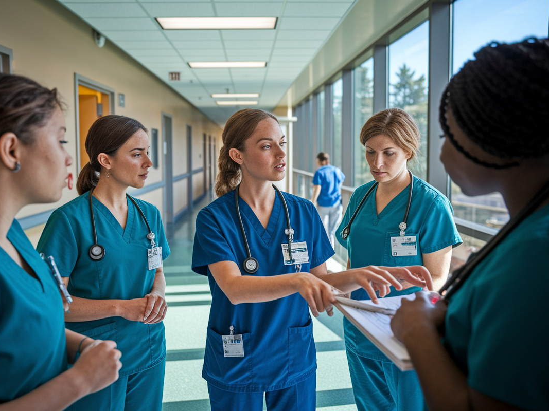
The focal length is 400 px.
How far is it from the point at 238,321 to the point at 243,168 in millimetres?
567

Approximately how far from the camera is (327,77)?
8.13 meters

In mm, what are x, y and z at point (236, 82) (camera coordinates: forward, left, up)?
(8246, 788, 2559)

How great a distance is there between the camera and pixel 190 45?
5081mm

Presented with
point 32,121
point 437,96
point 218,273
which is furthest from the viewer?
point 437,96

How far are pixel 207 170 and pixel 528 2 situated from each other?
15406mm

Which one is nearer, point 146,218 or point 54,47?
point 146,218

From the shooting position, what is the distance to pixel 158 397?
1.53 meters

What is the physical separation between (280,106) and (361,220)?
12.9m

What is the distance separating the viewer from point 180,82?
317 inches

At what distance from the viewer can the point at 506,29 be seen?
9.49 ft

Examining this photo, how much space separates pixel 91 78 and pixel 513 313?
5152 mm

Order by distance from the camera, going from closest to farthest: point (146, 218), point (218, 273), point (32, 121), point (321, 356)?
point (32, 121) → point (218, 273) → point (146, 218) → point (321, 356)

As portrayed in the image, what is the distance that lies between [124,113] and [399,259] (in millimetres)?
5277

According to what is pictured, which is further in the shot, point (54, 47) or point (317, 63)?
point (317, 63)

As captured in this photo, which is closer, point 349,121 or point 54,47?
point 54,47

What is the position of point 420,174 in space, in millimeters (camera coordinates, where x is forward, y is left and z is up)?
(4194, -1508, 318)

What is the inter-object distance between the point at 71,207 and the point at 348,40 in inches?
193

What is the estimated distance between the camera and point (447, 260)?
1.70 m

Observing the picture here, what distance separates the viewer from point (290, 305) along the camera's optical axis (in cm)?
139

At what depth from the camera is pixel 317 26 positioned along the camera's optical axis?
4310mm

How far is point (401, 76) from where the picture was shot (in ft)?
15.7

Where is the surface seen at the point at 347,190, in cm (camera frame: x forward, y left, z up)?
(637, -116, 24)
